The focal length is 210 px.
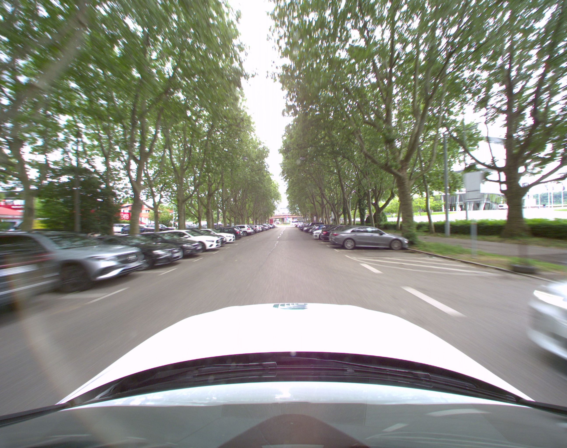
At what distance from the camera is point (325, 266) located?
7477 millimetres

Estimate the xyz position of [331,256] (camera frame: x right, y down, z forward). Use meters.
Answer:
(2.10, 1.55, 10.02)

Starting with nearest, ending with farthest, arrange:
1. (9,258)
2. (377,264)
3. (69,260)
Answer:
(9,258)
(69,260)
(377,264)

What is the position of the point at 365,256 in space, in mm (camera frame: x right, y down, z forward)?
(3540, 1527, 9652)

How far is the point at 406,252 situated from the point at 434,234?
40.2ft

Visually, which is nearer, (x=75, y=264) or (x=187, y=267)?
(x=75, y=264)

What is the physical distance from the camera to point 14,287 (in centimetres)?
358

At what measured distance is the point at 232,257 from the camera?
1019 cm

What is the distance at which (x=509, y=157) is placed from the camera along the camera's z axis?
1416cm

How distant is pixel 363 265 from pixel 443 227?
19.3 m

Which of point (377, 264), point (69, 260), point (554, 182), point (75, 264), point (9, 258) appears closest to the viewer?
point (9, 258)

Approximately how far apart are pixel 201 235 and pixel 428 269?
42.4ft

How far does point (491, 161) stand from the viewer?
18022mm

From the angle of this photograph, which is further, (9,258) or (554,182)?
(554,182)

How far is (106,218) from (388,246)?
24296 mm

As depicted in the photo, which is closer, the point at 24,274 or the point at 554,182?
the point at 24,274

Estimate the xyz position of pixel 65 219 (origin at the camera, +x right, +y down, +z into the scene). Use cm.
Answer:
(-1844, -26, 1764)

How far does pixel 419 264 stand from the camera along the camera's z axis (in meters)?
7.96

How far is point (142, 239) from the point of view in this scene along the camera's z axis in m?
9.41

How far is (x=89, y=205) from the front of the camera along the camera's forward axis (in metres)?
18.6

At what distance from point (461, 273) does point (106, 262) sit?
10254 mm

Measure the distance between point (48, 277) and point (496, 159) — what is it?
2690 cm

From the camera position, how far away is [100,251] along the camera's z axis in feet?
19.1
